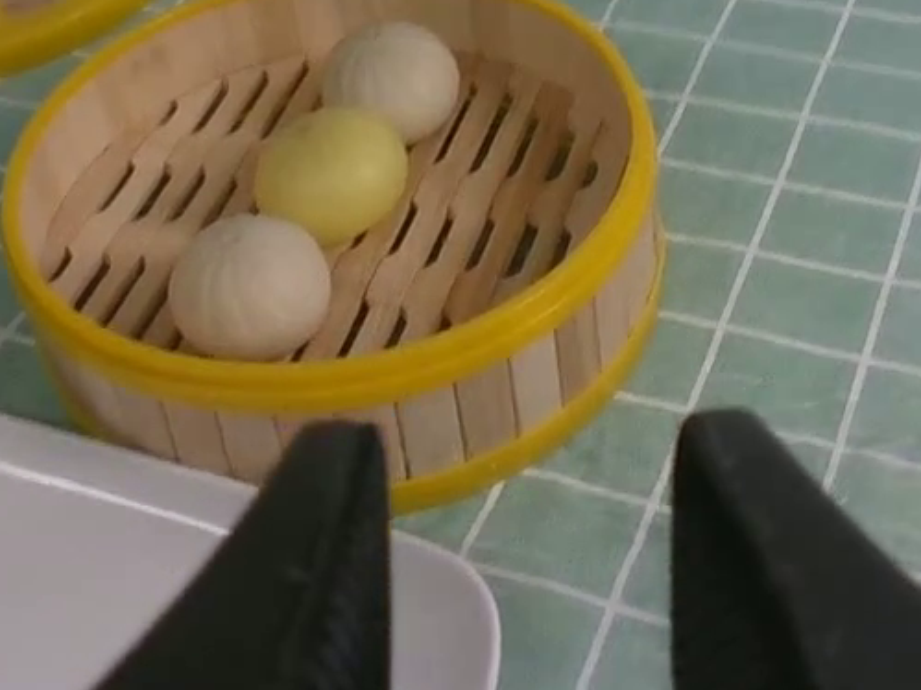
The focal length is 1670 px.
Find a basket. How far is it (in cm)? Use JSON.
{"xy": [473, 351], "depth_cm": 48.9}
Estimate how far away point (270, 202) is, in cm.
56.9
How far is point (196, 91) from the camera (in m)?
0.660
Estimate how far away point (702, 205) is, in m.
0.618
